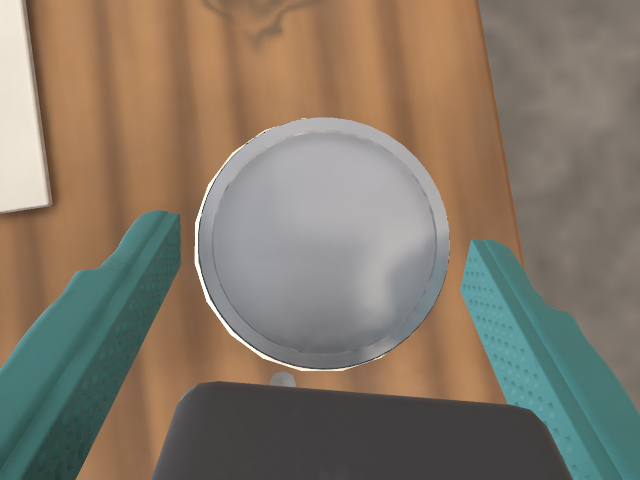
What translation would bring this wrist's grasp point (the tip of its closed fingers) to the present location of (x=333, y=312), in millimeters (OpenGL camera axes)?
(3, -18, -10)

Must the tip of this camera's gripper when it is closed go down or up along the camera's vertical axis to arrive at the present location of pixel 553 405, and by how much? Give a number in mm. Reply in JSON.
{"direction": "down", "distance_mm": 26}

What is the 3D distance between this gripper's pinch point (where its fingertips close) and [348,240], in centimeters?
1.4

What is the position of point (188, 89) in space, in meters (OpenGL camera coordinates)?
(-0.087, 0.099, -0.390)

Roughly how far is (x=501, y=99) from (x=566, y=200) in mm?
267

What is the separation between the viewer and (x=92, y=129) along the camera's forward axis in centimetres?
38.6

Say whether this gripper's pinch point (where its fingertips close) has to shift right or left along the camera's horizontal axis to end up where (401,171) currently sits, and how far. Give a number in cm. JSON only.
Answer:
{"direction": "right", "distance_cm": 2.4}

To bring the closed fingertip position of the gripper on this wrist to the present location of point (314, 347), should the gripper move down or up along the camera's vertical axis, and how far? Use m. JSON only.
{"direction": "down", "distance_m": 0.029}

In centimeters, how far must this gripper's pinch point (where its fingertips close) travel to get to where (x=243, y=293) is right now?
2.9

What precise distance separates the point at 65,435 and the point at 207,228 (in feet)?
0.30

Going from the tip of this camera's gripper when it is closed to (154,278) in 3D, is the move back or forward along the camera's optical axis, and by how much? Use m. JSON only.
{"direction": "back", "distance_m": 0.028}

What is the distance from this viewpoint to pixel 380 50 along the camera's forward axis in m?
0.40

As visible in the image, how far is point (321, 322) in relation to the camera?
0.584 feet

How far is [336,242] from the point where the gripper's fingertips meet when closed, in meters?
0.01

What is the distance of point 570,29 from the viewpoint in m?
1.34

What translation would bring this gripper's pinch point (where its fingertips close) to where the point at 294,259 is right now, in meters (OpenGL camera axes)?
(-0.009, -0.002, -0.010)

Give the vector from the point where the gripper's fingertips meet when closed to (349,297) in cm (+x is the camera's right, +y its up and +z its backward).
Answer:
(0.8, -1.4, -1.0)

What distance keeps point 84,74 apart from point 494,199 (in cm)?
28.3

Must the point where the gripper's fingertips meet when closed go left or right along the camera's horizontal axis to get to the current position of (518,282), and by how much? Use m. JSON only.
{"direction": "right", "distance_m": 0.047}

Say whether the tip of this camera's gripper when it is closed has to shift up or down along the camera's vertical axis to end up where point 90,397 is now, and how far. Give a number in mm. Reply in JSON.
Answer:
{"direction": "down", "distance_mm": 24}
